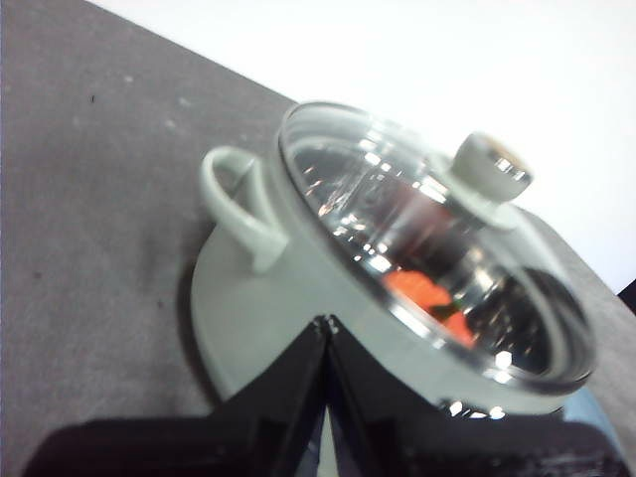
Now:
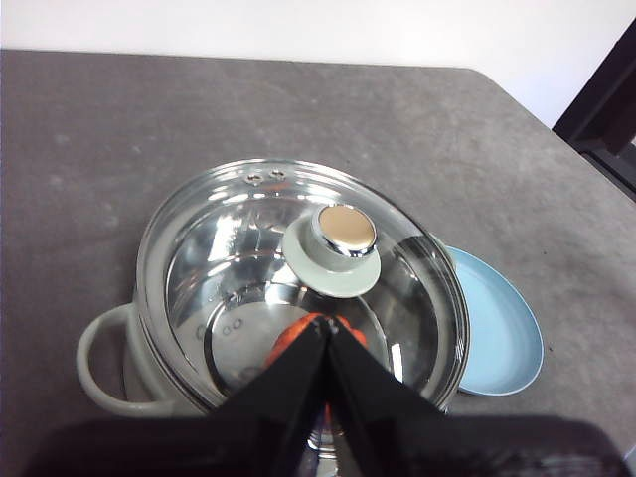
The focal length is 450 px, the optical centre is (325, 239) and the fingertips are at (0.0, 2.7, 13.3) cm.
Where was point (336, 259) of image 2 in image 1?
[492, 174]
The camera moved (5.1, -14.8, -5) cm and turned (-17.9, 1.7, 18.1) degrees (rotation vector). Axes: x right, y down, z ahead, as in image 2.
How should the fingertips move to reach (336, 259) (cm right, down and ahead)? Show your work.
Same point in image 1: (492, 174)
Lens distortion: small
With the camera's turn undone = (492, 174) rotated by (17.9, -1.7, -18.1) degrees = (441, -33)
Shift in y = -33 - 259 = -292 px
Pixels from centre = -33 - 239 = -272 px
Depth = (focal length × move down - pixels from centre × move ahead) / shift = (450 × (-14.8) - (-272) × (-5)) / (-292) = (-6660 - 1360) / (-292) = -8020 / (-292) = 27.5 cm
Right of the camera = (x - centre x) × depth / focal length = (336 - 325) × 27.5 / 450 = 0.7 cm
Down from the camera = (y - centre y) × depth / focal length = (259 - 239) × 27.5 / 450 = 1.2 cm
Offset = (right, down, depth) - fingertips = (0.7, 1.2, 27.5) - (0.0, 2.7, 13.3) = (0.7, -1.5, 14.2) cm
Between the fingers? no
